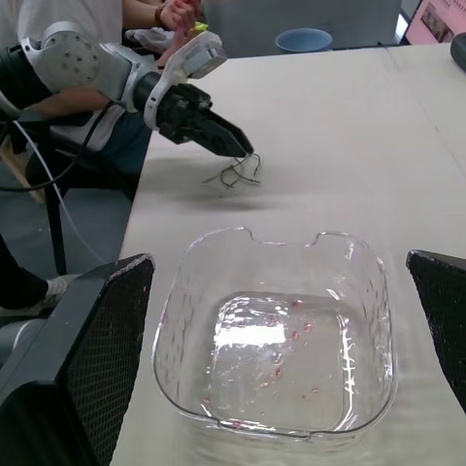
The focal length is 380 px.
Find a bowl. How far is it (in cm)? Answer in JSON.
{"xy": [273, 345], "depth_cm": 31.5}
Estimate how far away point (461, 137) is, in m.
0.486
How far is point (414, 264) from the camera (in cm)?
10.0
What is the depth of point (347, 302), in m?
0.329
